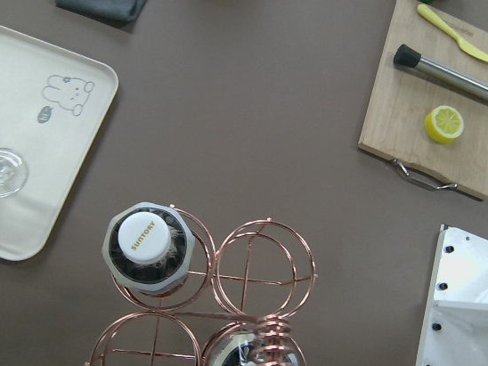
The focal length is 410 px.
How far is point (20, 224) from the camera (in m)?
0.539
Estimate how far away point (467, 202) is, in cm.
68.5
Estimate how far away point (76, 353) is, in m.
0.514
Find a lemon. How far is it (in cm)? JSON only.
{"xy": [443, 122], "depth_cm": 67.7}
